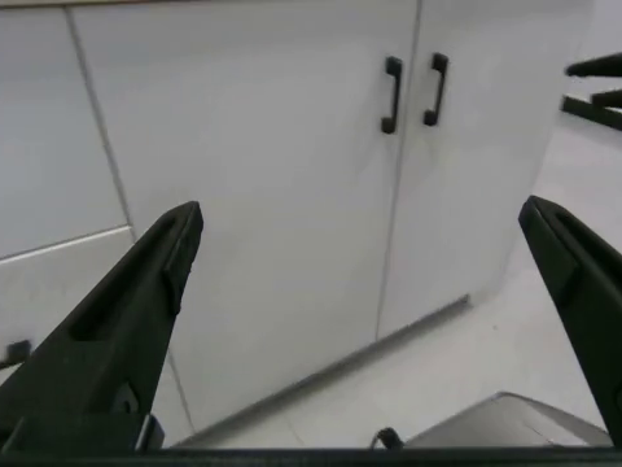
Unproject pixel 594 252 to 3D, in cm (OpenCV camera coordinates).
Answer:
(7.1, 0.5, 10.3)

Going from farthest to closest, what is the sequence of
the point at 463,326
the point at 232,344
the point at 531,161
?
the point at 463,326, the point at 531,161, the point at 232,344

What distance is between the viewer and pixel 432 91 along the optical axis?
622 millimetres

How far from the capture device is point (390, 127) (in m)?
0.594

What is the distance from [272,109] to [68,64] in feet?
0.675

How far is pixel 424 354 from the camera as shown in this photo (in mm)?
986

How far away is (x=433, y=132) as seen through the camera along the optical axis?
66.8 centimetres

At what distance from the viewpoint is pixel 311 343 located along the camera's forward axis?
0.771 metres

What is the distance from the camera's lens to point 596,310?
93mm

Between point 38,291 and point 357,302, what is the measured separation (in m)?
0.496

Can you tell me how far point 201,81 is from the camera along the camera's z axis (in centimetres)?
44.7

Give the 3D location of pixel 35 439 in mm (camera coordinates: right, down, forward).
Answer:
(-41, 31, 65)

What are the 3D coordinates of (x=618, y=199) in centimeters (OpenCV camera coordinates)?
(116.2, -13.0, 154.4)

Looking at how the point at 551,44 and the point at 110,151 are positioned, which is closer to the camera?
the point at 110,151

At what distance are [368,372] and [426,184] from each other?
0.461 metres

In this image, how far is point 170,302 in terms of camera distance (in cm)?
11.0

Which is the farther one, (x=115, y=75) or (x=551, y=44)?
(x=551, y=44)

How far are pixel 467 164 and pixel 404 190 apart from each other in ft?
0.477

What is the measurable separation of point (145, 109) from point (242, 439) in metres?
0.653

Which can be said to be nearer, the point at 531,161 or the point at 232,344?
the point at 232,344

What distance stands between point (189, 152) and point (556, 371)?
947 millimetres

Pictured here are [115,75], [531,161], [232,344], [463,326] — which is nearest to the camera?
[115,75]

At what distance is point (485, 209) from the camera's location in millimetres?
861
